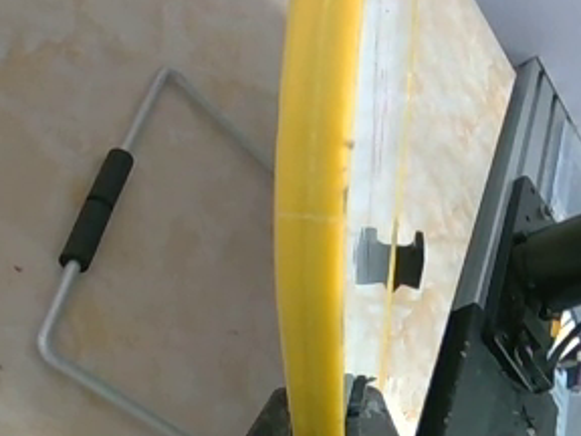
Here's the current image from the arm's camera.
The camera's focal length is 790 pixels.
The camera depth at the black sleeve at (97, 206) is 11.4 inches.
The camera depth at the point at (130, 426) is 10.6 inches.
The camera depth at the point at (567, 422) is 22.1 inches.
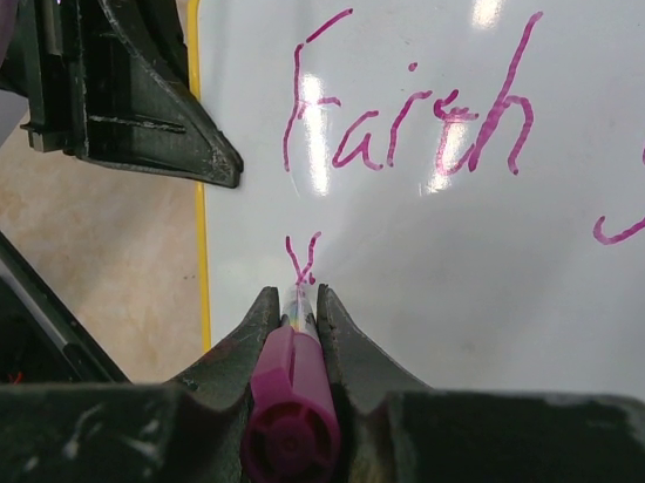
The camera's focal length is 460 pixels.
The camera depth at the point at (297, 31) is 7.3 inches.
The camera depth at the whiteboard at (490, 303) is 6.9 inches.
The camera depth at the point at (321, 117) is 7.5 inches.
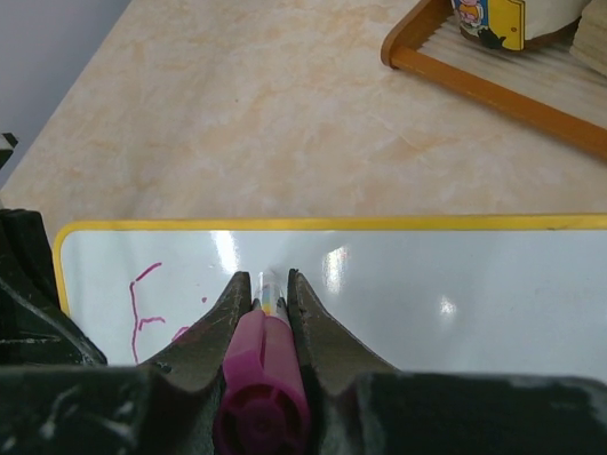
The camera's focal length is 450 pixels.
The camera depth at the magenta marker at (260, 394) is 2.8 inches.
The camera depth at the board at (468, 297) is 7.5 inches.
The camera depth at the point at (351, 319) is 8.4 inches.
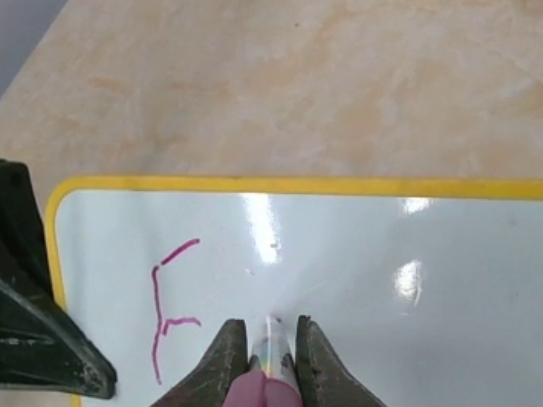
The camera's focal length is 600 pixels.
The camera depth at the point at (427, 338) is 7.6 inches.
The camera depth at the point at (185, 158) is 20.1 inches.
The camera depth at the point at (271, 205) is 8.5 inches.
